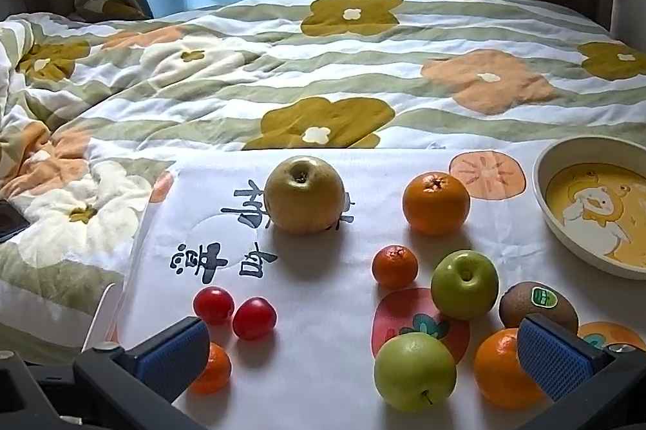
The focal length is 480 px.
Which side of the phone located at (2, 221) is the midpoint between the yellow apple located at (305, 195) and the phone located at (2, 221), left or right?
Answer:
right
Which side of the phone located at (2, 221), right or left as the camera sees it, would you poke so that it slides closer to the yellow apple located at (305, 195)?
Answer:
left
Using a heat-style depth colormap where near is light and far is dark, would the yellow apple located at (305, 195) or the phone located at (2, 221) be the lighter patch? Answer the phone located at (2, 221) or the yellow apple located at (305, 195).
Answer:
the yellow apple
